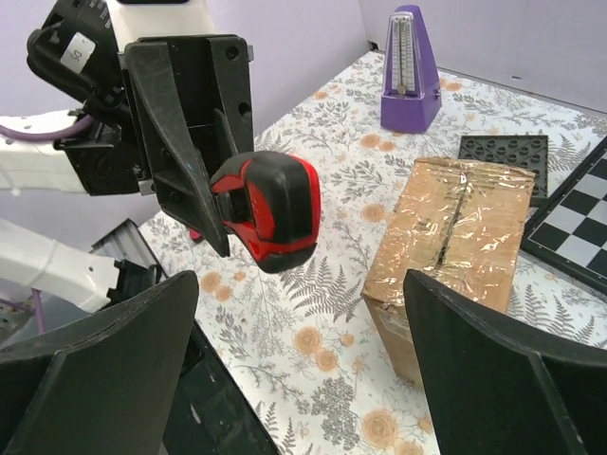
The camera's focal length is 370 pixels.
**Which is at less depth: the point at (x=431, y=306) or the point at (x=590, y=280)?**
point at (x=431, y=306)

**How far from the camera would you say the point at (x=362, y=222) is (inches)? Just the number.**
24.5

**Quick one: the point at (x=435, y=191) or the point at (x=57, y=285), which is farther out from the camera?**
point at (x=57, y=285)

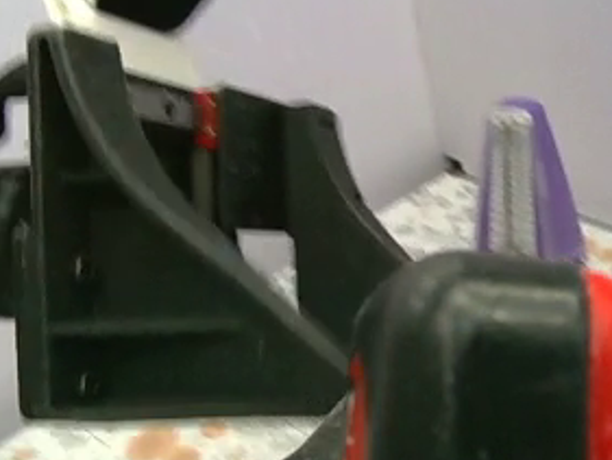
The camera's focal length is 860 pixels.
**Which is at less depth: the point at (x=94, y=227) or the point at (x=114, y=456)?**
point at (x=94, y=227)

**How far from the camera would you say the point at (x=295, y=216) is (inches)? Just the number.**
12.7

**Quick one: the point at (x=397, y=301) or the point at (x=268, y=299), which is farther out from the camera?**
point at (x=268, y=299)

